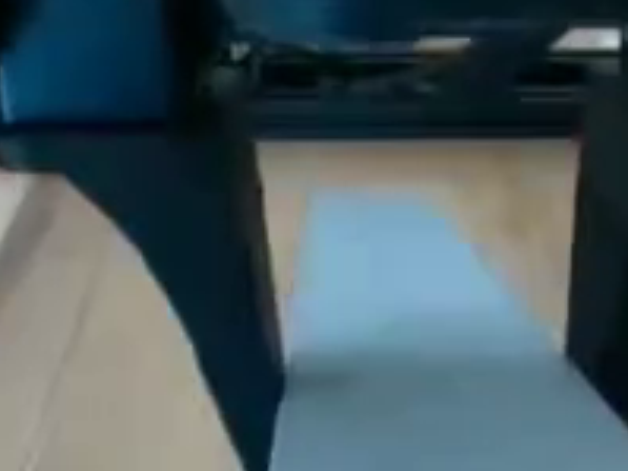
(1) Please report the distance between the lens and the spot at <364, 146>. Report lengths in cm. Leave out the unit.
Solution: 55.2
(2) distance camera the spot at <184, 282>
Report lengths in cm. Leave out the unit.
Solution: 14.4
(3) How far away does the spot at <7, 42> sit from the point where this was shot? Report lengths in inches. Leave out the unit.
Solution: 5.1
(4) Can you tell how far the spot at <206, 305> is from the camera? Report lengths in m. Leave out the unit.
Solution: 0.145
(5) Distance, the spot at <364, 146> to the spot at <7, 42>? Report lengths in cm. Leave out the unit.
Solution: 42.9
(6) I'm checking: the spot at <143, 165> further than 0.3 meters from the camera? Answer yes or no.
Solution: No
